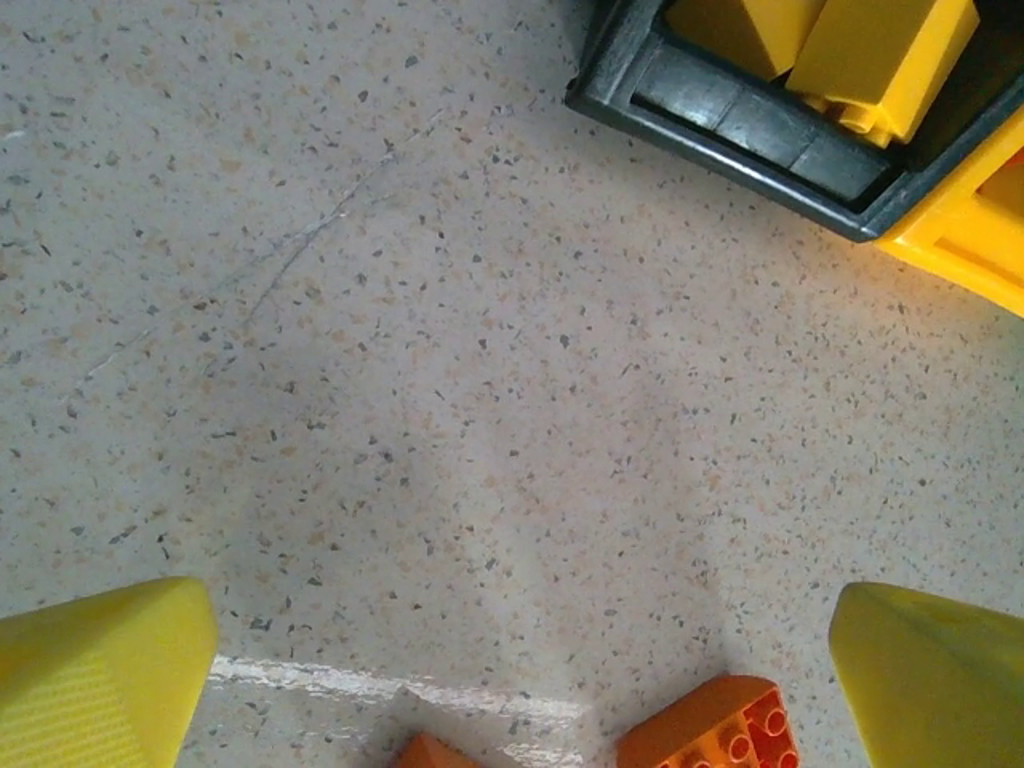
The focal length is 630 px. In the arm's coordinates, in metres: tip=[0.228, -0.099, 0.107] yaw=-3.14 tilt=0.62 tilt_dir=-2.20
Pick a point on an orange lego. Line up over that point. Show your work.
Orange lego: pixel (730, 724)
Where the gripper would land: (392, 503)
Gap right in the picture ~ 0.107 m
Gap up in the picture ~ -0.075 m
Picture right, in the arm's axes = (cos(yaw), sin(yaw)) = (cos(-3.14), sin(-3.14)) = (-1.000, -0.002)
Picture up, in the arm's axes = (-sin(yaw), cos(yaw)) = (0.002, -1.000)
Move = gap right * picture right + gap up * picture up = 0.107 * (-1.000, -0.002) + (-0.075) * (0.002, -1.000) = (-0.107, 0.075) m
Goal = tip + move = (0.228, -0.099) + (-0.107, 0.075) = (0.121, -0.024) m
Length of the move = sqrt((-0.107)**2 + 0.075**2) = 0.131 m
Lined up before the move (within 0.02 m)? 0.131 >= 0.02, so no
